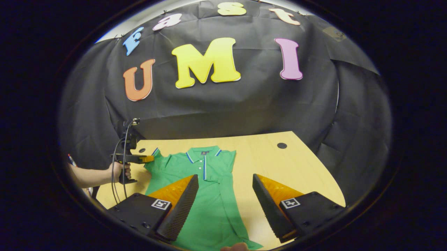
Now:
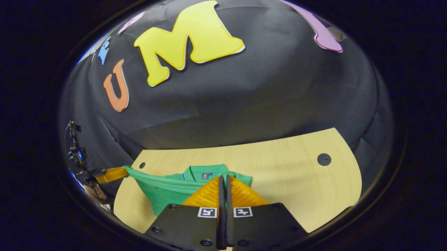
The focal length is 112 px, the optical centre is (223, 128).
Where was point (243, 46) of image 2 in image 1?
[240, 77]
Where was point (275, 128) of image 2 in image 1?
[250, 126]
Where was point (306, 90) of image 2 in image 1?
[270, 104]
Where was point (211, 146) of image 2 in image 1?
[206, 136]
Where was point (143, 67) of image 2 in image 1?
[174, 72]
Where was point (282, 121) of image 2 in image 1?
[254, 122]
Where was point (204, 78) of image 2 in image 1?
[215, 91]
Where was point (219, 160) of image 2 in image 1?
[212, 144]
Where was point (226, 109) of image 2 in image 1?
[223, 110]
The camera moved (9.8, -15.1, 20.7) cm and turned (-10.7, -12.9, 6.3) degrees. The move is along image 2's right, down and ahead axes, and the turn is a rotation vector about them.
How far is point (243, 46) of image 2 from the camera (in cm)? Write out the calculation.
In image 1: (240, 77)
Lens distortion: too large to triangulate
Depth by eye ≈ 20.5 cm
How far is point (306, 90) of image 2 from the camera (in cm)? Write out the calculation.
In image 1: (270, 104)
Lens distortion: too large to triangulate
Depth by eye ≈ 24.4 cm
